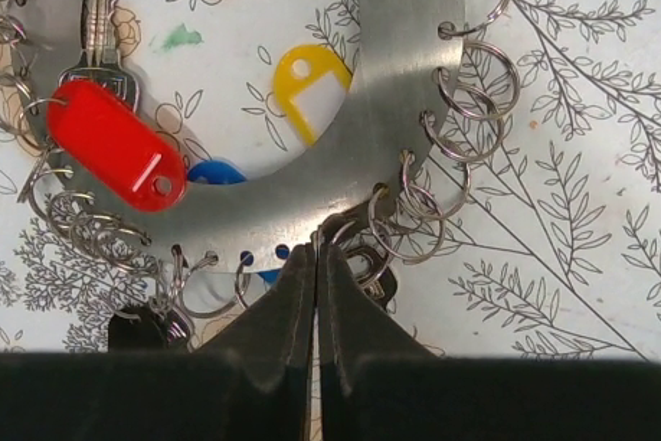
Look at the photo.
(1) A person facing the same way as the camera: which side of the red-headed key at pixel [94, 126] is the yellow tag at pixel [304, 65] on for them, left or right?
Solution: right
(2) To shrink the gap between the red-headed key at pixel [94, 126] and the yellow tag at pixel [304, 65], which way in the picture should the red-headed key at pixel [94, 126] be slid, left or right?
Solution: right
